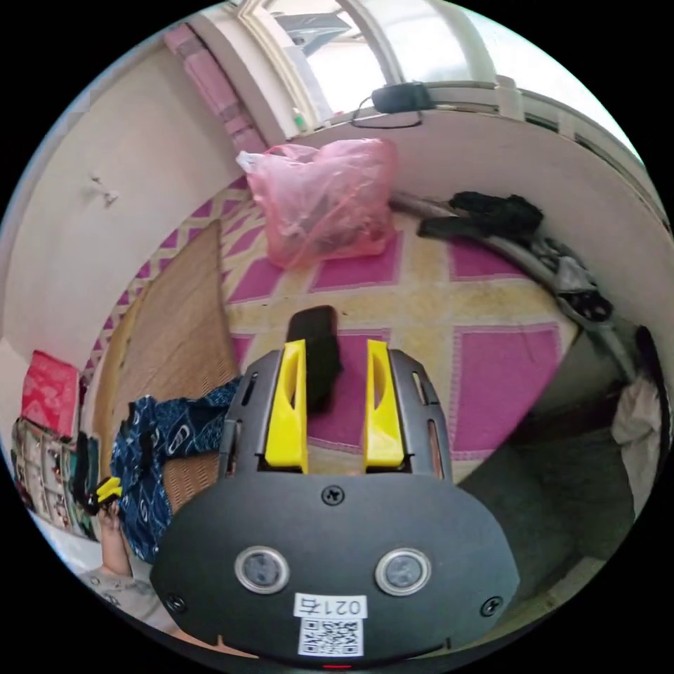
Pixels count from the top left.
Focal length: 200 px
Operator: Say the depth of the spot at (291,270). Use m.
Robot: 0.594
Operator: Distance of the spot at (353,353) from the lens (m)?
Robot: 0.379
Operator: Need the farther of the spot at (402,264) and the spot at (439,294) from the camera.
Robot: spot at (402,264)
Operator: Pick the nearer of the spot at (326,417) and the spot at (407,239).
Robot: spot at (326,417)
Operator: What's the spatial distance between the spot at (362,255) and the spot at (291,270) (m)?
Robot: 0.231
